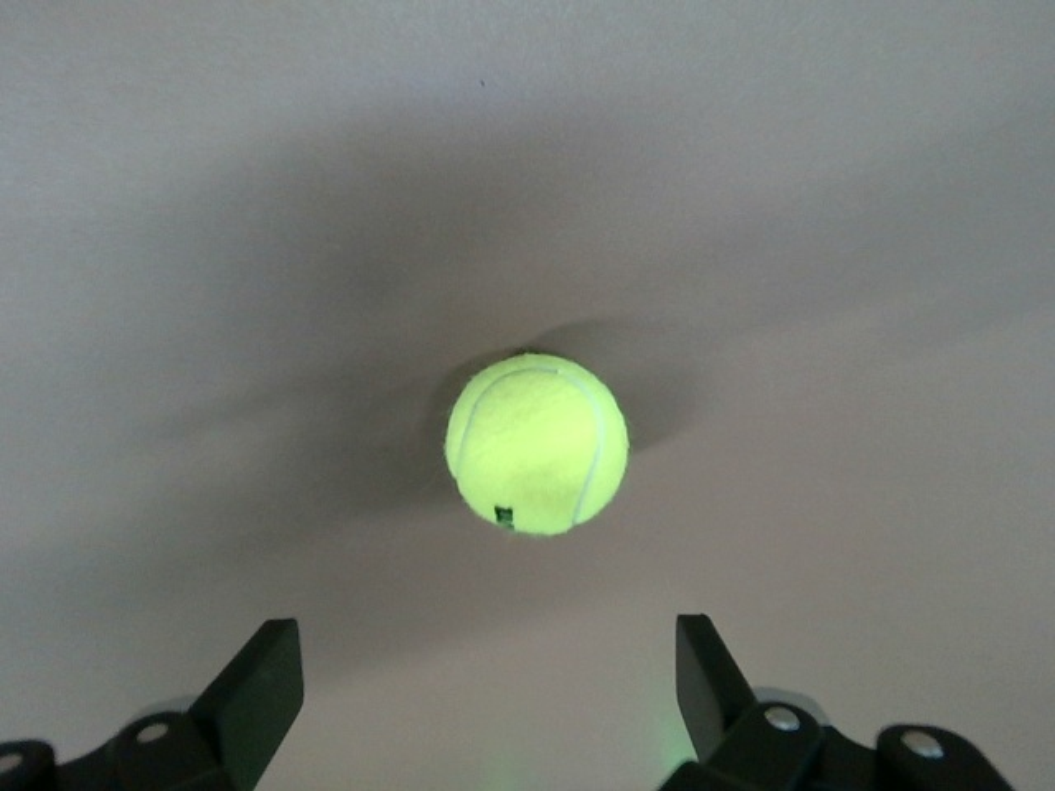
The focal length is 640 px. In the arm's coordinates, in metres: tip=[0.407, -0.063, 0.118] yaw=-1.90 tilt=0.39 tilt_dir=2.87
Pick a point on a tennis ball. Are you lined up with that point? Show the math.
Tennis ball: pixel (538, 442)
Going straight down, the gripper lands at: (492, 483)
Offset right in the picture ≈ 0.016 m
Offset up in the picture ≈ 0.016 m
Picture right, in the arm's axes = (cos(yaw), sin(yaw)) = (cos(-1.90), sin(-1.90)) = (-0.323, -0.946)
Picture up, in the arm's axes = (-sin(yaw), cos(yaw)) = (0.946, -0.323)
Move = offset right × picture right + offset up × picture up = 0.016 × (-0.323, -0.946) + 0.016 × (0.946, -0.323) = (0.010, -0.020) m
New position = tip + move = (0.407, -0.063) + (0.010, -0.020) = (0.417, -0.083) m
Length of the move = √(0.010² + (-0.020)²) = 0.022 m
Lined up (within 0.02 m)? 0.022 ≥ 0.02, so no
